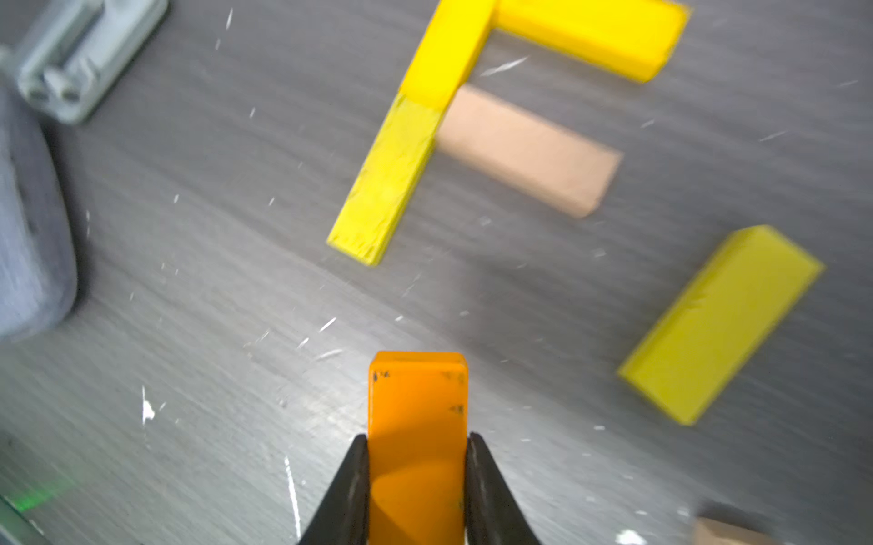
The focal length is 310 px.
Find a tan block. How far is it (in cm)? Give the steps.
Pixel: (492, 135)
Opposite edges: (447, 112), (606, 188)
Apparent size = sqrt((606 - 447)^2 + (188 - 112)^2) = 176 px
True size ≈ 8.7 cm
Depth = focal length * true size / apparent size = 310 * 8.7 / 176 = 15.3 cm
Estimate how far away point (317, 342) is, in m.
0.178
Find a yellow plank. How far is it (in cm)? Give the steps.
Pixel: (371, 212)
Opposite edges: (350, 256), (422, 106)
Apparent size = sqrt((422 - 350)^2 + (256 - 106)^2) = 166 px
True size ≈ 8.4 cm
Depth = focal length * true size / apparent size = 310 * 8.4 / 166 = 15.7 cm
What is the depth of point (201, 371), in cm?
18.9
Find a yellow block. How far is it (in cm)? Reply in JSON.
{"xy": [759, 273], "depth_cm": 13.4}
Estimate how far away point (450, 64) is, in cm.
16.3
